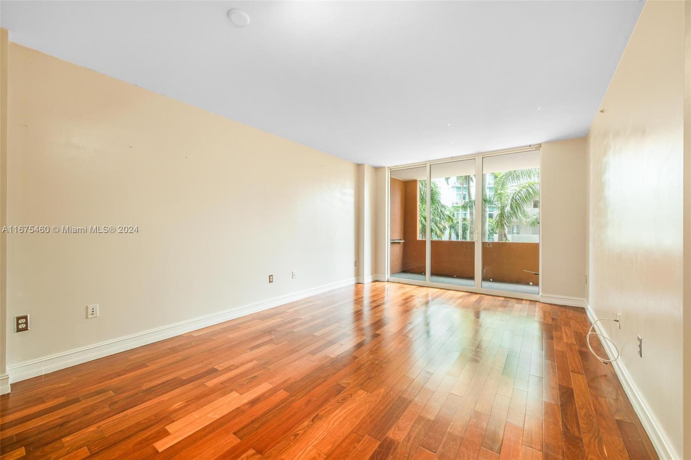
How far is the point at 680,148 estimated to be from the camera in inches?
50.7

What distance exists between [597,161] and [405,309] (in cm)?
295

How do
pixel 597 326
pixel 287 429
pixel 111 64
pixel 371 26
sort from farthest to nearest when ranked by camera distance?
pixel 597 326 → pixel 111 64 → pixel 371 26 → pixel 287 429

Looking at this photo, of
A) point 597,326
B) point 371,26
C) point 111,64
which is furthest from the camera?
point 597,326

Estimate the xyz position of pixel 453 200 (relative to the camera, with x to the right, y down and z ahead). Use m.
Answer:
(2.13, -0.58, 5.39)

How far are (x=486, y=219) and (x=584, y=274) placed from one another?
1.60 meters

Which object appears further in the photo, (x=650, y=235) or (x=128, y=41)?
(x=128, y=41)

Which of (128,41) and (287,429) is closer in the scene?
(287,429)

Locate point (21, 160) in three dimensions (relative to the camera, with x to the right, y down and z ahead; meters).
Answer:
(-2.49, -0.54, 2.10)

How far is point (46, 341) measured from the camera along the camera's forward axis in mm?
2191

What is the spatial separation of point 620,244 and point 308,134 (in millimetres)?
3687

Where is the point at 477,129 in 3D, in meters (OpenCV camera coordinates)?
(1.80, -1.38, 3.75)

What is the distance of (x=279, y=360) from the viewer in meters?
2.45

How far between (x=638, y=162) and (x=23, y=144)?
4.48 meters

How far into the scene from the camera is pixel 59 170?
2.27m

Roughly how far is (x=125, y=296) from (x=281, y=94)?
2524 millimetres

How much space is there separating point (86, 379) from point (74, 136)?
201cm

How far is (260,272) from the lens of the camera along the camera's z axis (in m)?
3.91

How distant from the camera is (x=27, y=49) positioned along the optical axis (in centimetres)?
214

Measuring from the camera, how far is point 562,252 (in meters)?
4.22

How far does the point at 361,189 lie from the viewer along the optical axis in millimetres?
6008

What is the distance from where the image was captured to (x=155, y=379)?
6.99 feet

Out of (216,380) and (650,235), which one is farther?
(216,380)
